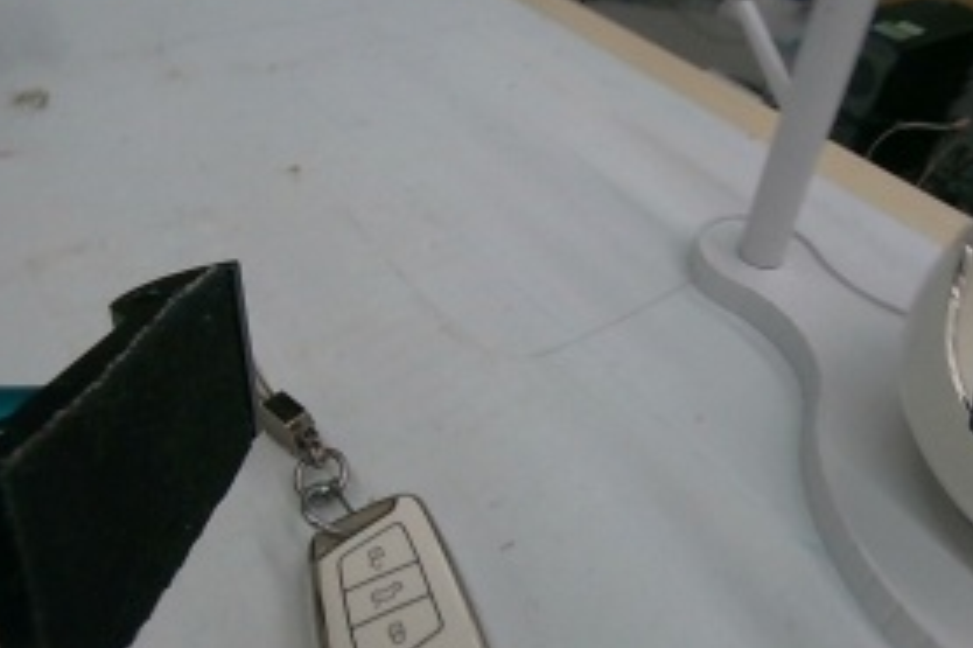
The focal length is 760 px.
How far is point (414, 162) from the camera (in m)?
0.394
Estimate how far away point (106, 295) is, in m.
0.295
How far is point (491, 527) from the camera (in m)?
0.236
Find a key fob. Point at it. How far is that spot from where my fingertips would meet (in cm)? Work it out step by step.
Where the fingertips would meet: at (591, 303), depth: about 11.2 cm
Key fob: at (393, 614), depth: about 21.0 cm
Forward = object depth - fingertip depth = 21.0 - 11.2 = 9.8 cm
Right of the fingertips: about -4.7 cm
Down from the fingertips: about 9.2 cm
Distance = sqrt(forward^2 + right^2 + down^2) = sqrt(9.8^2 + (-4.7)^2 + 9.2^2) = 14.2 cm
